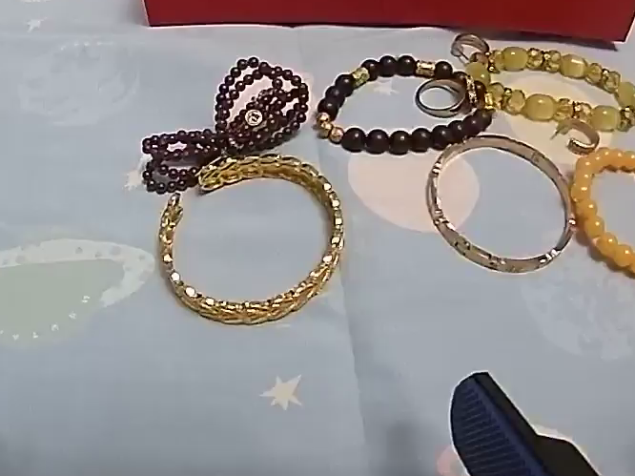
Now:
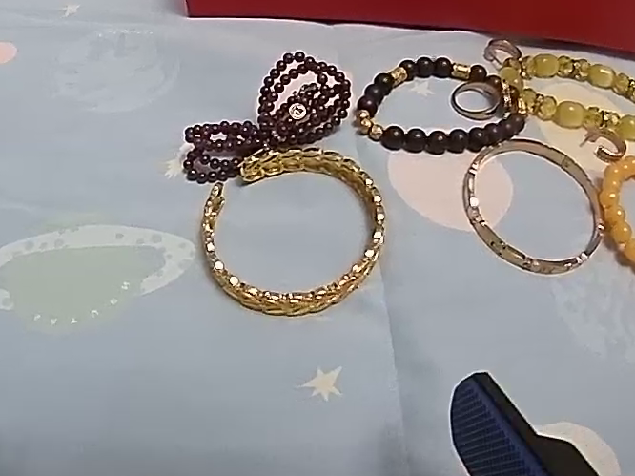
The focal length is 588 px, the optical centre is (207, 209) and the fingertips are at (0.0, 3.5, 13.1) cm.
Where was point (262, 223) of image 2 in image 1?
[221, 233]
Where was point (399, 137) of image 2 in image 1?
[360, 139]
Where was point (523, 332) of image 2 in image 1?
[493, 333]
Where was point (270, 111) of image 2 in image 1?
[226, 118]
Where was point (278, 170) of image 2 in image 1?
[237, 177]
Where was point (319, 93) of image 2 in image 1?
[276, 98]
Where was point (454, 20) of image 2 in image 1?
[421, 17]
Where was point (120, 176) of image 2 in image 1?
[82, 189]
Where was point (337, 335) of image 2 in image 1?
[297, 342]
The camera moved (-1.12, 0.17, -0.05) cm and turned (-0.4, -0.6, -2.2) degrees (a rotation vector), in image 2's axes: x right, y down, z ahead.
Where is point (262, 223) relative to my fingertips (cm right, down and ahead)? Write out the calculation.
Same point in image 1: (221, 233)
Lens distortion: small
Without the rotation = (221, 233) rotated by (0.4, 0.6, 2.2) degrees = (226, 230)
Parallax in x = 226 − 262 = -36 px
Pixels from centre = 226 − 207 = 19 px
Depth = (focal length × move right − pixels from centre × move ahead) ÷ parallax = (588 × (-1.12) − 19 × (-0.05)) ÷ (-36) = (-658.56 − (-0.95)) ÷ (-36) = -657.61 ÷ (-36) = 18.3 cm
Right of the camera = (x − centre x) × depth ÷ focal length = (262 − 207) × 18.3 ÷ 588 = 1.7 cm
Down from the camera = (y − centre y) × depth ÷ focal length = (223 − 209) × 18.3 ÷ 588 = 0.4 cm
Offset = (right, down, depth) − fingertips = (1.7, 0.4, 18.3) − (0.0, 3.5, 13.1) = (1.7, -3.1, 5.2) cm
Is that point where the fingertips would close? no
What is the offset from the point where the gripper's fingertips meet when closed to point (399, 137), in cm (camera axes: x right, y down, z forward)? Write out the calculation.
Same point in image 1: (360, 139)
Lens distortion: too large to triangulate
Estimated depth ≈ 20.0 cm
Right of the camera ≈ 6.8 cm
Down from the camera ≈ -2.6 cm
Offset = (right, down, depth) − fingertips = (6.8, -2.6, 20.0) − (0.0, 3.5, 13.1) = (6.8, -6.1, 6.9) cm
Is that point where the fingertips would close? no
